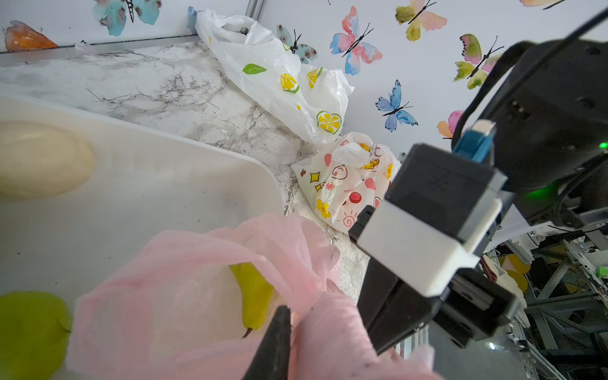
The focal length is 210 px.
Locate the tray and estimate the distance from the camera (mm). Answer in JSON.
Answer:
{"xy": [165, 184], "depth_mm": 308}

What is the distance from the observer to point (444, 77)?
602mm

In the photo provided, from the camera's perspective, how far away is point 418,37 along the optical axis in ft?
1.887

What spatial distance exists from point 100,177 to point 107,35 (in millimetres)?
283

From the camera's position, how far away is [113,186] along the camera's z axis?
274 mm

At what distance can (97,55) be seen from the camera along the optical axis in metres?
0.349

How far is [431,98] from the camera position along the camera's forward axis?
2.100 ft

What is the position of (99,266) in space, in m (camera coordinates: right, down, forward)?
(-0.225, 0.074, 0.230)

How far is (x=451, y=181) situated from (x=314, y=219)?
0.367m

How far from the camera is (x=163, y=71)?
0.411 meters

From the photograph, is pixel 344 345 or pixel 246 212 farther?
pixel 246 212

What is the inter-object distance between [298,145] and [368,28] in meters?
0.387

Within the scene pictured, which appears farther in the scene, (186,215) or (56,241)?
(186,215)

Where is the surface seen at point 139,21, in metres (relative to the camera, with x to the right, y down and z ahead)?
(-0.322, -0.310, 0.410)

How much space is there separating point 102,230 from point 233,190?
168mm

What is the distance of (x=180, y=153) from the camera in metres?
0.289

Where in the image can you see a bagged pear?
(253,296)

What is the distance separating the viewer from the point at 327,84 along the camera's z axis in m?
0.511
